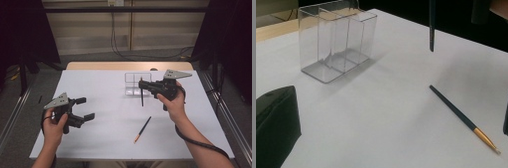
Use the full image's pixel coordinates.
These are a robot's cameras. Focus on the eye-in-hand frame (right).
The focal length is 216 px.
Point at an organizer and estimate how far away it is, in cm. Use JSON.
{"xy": [335, 37], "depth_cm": 30.3}
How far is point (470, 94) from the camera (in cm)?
37.2
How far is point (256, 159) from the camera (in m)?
0.062
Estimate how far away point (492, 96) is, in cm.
38.1
